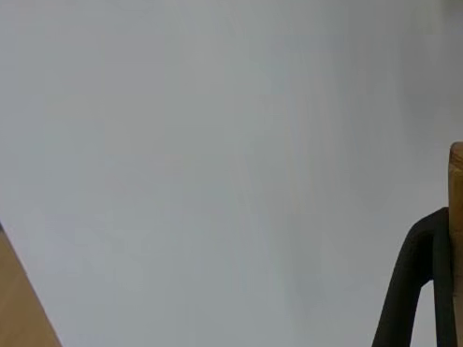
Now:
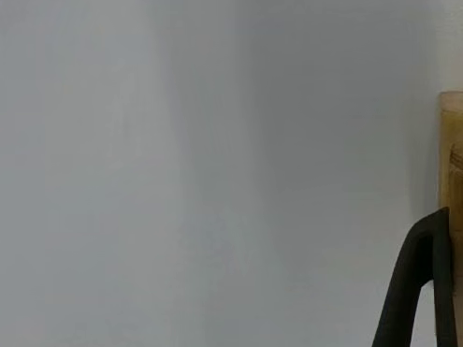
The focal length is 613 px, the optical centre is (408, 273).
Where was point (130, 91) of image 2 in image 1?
out of view
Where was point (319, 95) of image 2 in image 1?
out of view
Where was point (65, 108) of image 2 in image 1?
out of view
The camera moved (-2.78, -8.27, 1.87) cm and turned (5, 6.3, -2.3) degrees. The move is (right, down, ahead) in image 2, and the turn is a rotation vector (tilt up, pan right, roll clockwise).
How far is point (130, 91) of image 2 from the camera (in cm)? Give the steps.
Same point in image 1: out of view, so can't triangulate
Estimated depth: about 17.1 cm
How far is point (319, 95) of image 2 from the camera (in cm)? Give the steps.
Same point in image 1: out of view, so can't triangulate
Estimated depth: about 17.7 cm
